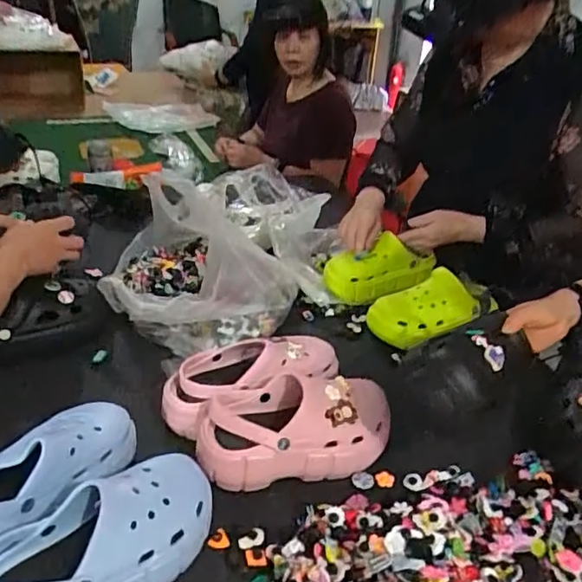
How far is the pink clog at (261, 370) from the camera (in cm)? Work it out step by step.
Endpoints: (162, 417), (327, 341)
Physical size ~ 25.8 cm
Apparent size = sqrt((327 - 162)**2 + (417 - 341)**2) = 182 px
Focal length ~ 570 px
Distance = focal length * physical size / apparent size = 570 * 25.8 / 182 = 80.8 cm
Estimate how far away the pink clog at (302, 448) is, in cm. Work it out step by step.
Endpoints: (195, 442), (390, 414)
Physical size ~ 25.6 cm
Apparent size = sqrt((390 - 195)**2 + (442 - 414)**2) = 197 px
Distance = focal length * physical size / apparent size = 570 * 25.6 / 197 = 74.1 cm
